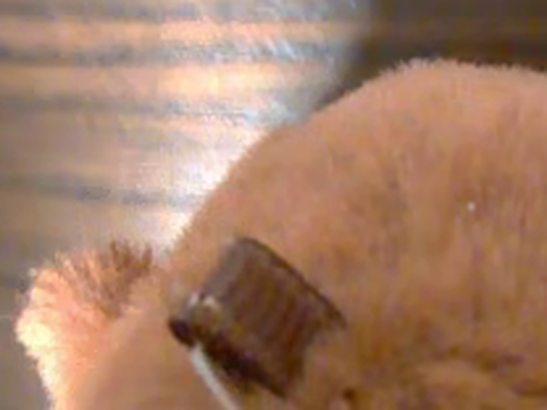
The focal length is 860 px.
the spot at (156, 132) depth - 11.9 cm
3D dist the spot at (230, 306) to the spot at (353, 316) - 0.9 cm
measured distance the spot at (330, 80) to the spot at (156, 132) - 2.6 cm
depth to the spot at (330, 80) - 10.9 cm
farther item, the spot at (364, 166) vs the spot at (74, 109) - the spot at (74, 109)
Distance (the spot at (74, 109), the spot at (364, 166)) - 6.1 cm
